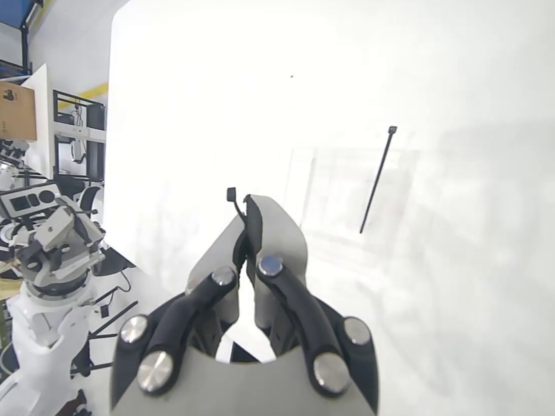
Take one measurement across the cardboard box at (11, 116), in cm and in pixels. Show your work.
Real span ≈ 31.2 cm
Endpoints: (10, 83), (13, 139)
Span in pixels = √((13 - 10)² + (139 - 83)²) = 56 px
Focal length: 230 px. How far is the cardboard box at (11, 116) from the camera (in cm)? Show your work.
Depth = focal length × real span / span in pixels = 230 × 31.2 / 56 = 128.1 cm
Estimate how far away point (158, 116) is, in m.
0.440
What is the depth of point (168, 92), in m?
0.416
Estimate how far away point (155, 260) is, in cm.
47.0
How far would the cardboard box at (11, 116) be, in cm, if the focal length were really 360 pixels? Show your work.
Depth = focal length × real span / span in pixels = 360 × 31.2 / 56 = 200.6 cm
